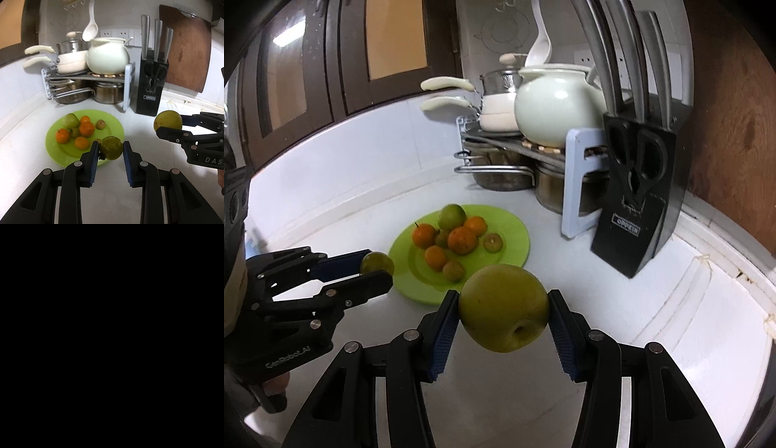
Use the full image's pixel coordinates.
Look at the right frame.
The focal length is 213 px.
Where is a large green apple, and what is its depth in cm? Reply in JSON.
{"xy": [504, 308], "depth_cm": 9.7}
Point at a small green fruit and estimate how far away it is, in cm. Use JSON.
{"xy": [375, 262], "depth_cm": 13.5}
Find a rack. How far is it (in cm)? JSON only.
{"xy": [576, 179], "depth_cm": 25.5}
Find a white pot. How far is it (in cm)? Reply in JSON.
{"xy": [555, 103], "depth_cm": 23.6}
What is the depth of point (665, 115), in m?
0.121
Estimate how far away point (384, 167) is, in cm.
49.0
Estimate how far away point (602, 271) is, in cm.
27.1
